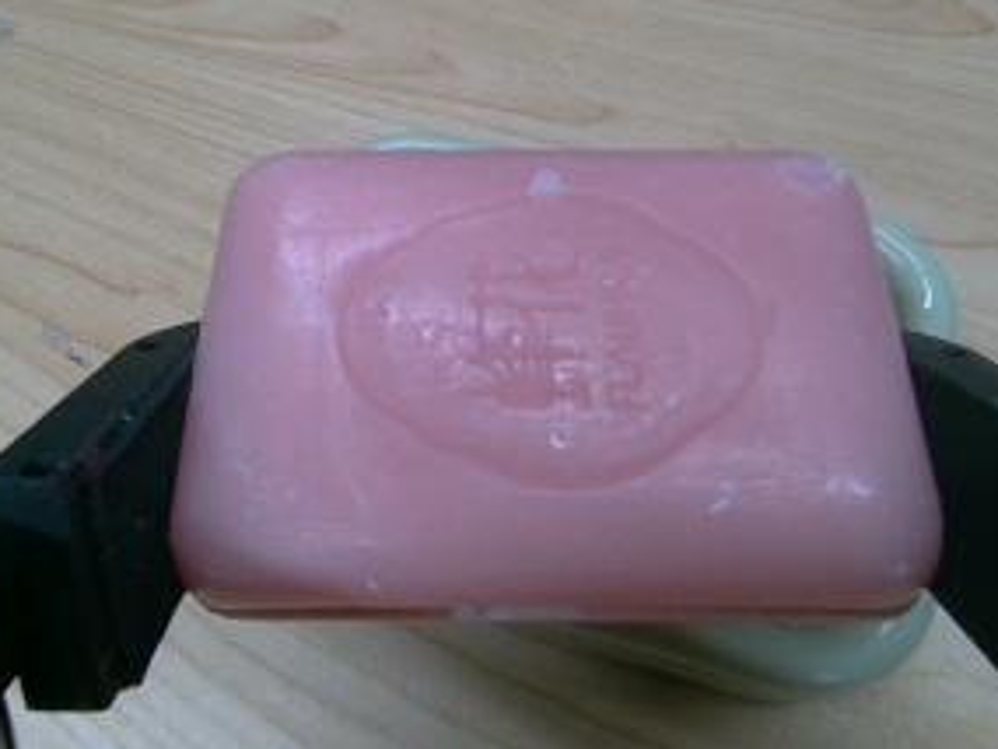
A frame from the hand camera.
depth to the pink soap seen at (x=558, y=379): 3 inches
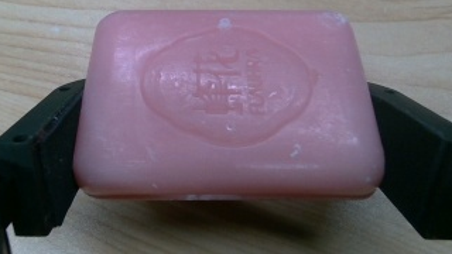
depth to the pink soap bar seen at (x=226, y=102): 3 inches
